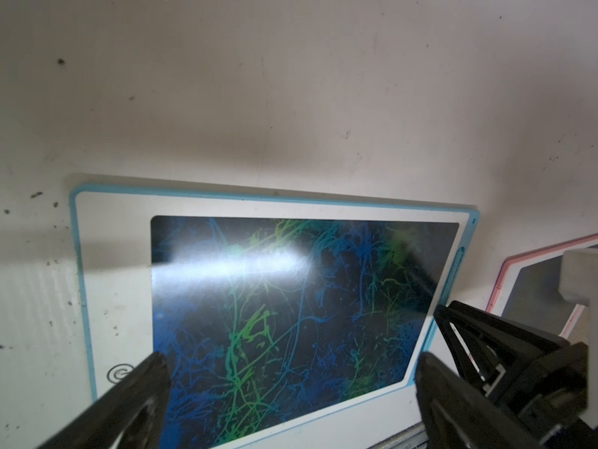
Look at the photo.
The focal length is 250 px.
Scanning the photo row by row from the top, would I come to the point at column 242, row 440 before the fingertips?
No.
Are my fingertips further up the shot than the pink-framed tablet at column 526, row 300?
No.
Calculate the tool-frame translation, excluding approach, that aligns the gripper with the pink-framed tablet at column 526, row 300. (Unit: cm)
31.9 cm right, 15.2 cm down.
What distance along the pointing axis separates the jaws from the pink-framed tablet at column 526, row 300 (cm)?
19.7 cm.
